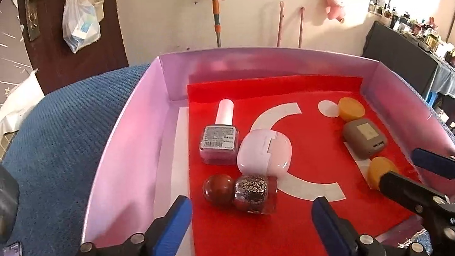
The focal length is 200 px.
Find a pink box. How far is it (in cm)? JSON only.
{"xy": [126, 152], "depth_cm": 12.2}
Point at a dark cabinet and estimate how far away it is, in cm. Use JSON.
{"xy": [400, 54], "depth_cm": 89.9}
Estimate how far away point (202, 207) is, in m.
0.151
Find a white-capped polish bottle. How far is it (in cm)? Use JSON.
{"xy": [221, 136], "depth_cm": 17.7}
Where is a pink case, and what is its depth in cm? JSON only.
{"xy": [265, 154], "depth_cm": 16.1}
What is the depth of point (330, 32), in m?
1.140
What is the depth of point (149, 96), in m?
0.170
